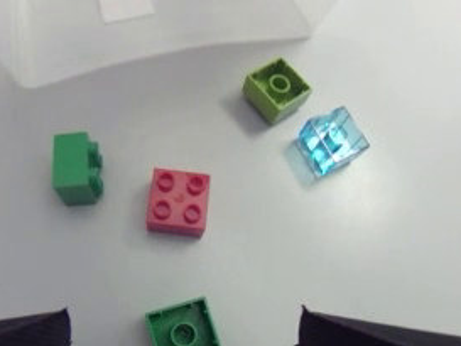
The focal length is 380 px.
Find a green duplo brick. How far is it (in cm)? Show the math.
Location: (76, 159)
Endpoints: (53, 169), (100, 169)
Size in the image = 100 - 53 = 47 px
True size ~ 2.5 cm
Depth = focal length * true size / size in the image = 380 * 2.5 / 47 = 20.2 cm
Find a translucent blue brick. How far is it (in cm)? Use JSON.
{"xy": [331, 142], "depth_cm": 22.1}
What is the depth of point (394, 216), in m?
0.230
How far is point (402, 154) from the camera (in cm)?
24.3
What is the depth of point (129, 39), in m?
0.223
